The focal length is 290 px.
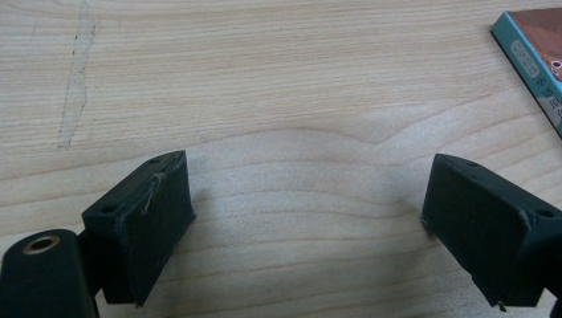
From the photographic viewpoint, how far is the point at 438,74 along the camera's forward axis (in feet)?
0.42

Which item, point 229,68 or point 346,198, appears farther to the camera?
point 229,68

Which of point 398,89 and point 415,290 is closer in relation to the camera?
point 415,290

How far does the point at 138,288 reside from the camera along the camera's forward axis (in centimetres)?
6.4

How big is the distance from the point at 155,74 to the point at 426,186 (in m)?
0.12

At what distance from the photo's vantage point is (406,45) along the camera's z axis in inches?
5.41

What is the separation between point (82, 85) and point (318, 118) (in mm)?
106

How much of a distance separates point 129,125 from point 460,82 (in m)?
0.14

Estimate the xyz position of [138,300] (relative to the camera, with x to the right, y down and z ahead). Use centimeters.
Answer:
(-3.2, 3.2, 6.5)

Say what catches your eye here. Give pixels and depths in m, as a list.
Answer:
- book (537, 54): 0.123 m

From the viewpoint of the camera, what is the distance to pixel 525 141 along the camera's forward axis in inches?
4.49

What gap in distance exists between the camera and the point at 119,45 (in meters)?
0.14

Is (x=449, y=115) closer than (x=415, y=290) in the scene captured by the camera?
No

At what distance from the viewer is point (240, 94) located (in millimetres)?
125

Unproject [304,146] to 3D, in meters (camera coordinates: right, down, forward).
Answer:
(0.010, -0.005, 0.113)

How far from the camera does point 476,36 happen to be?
0.14 metres

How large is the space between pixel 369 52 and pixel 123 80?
114 millimetres

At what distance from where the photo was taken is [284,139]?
0.12 m
